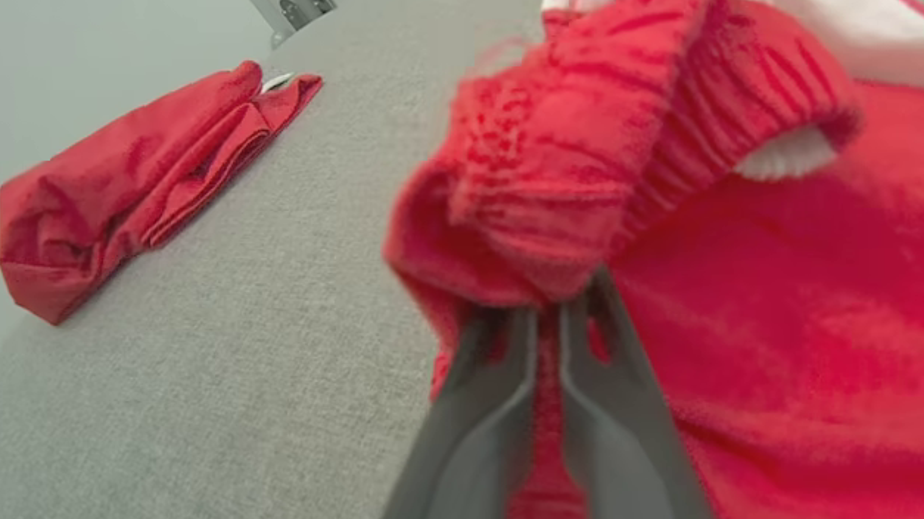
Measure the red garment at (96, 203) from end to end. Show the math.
Physical span ≈ 17.6 cm
Edge pixels: (4, 274), (261, 77)
Apparent span = √((261 - 4)² + (274 - 77)²) = 324 px
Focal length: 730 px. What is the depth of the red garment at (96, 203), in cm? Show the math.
Depth = focal length · physical span / apparent span = 730 · 17.6 / 324 = 39.7 cm
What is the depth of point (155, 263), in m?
0.402
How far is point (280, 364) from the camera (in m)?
0.284
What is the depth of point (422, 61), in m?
0.407
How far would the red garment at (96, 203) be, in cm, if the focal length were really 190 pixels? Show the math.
Depth = focal length · physical span / apparent span = 190 · 17.6 / 324 = 10.3 cm
